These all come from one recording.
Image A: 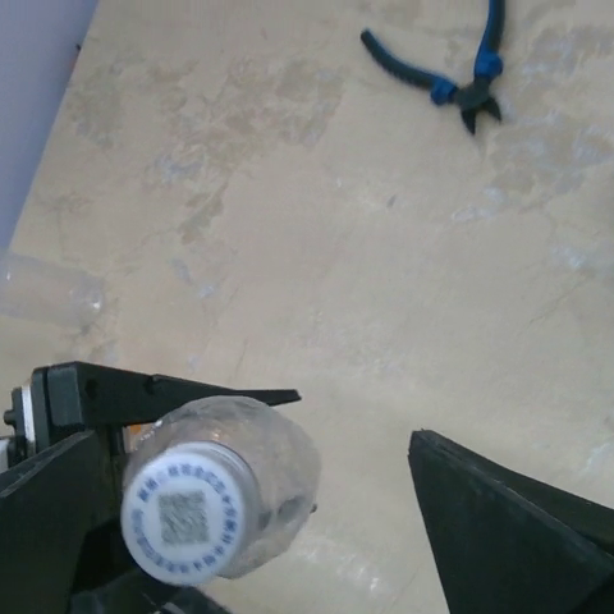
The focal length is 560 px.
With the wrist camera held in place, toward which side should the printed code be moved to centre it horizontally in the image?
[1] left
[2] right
2
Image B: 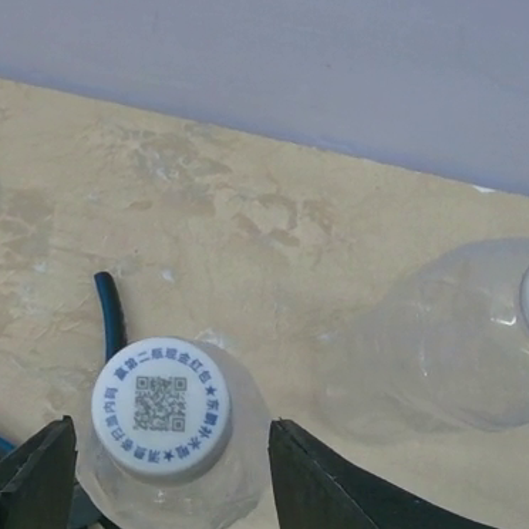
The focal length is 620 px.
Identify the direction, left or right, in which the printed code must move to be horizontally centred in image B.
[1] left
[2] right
2
